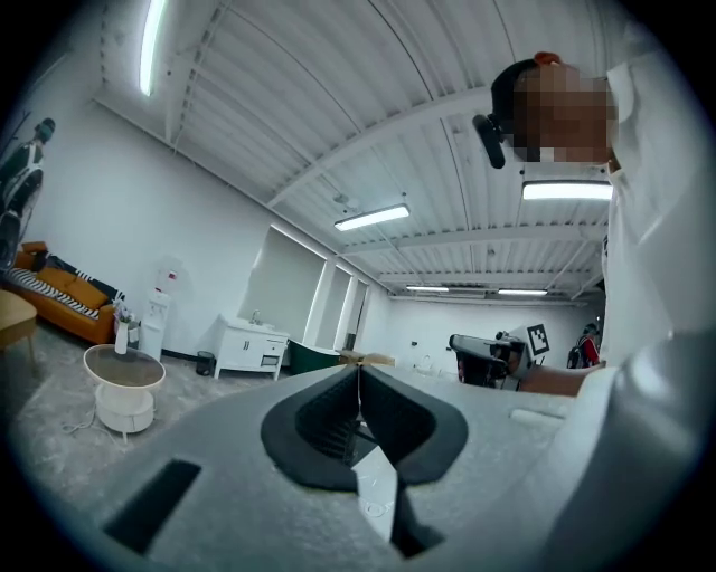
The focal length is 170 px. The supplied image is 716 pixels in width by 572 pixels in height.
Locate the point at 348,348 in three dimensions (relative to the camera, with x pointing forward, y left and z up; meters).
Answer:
(4.932, 0.282, -2.003)

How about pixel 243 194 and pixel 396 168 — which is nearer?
pixel 396 168

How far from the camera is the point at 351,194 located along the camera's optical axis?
2310mm

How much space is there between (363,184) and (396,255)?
208.8cm

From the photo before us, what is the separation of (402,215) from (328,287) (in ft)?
8.74

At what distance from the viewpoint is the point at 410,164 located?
1.62 m

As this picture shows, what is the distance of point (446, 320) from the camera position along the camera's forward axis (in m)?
4.97

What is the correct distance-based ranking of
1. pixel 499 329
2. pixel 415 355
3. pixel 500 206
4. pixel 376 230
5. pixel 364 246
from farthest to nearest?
pixel 415 355, pixel 499 329, pixel 364 246, pixel 376 230, pixel 500 206

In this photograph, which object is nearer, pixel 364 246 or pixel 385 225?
pixel 385 225

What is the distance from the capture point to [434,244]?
2.70m

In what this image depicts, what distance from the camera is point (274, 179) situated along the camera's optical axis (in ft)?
7.31

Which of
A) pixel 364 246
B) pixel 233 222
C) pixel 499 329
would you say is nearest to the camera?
pixel 233 222

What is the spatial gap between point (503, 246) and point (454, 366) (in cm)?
381.3

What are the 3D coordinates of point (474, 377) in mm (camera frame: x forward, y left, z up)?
(242, -208, -169)

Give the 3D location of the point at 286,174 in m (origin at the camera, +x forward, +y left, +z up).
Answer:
(2.111, 1.027, 1.566)

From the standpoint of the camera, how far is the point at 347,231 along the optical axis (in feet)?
11.00

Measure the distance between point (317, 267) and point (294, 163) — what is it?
2.35 m

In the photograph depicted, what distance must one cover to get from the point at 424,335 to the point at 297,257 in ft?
14.90

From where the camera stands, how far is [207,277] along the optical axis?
6.723 ft

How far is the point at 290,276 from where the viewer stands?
10.899ft

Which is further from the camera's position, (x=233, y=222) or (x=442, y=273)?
(x=442, y=273)

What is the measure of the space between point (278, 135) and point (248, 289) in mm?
2369

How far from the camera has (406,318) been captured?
18.937ft
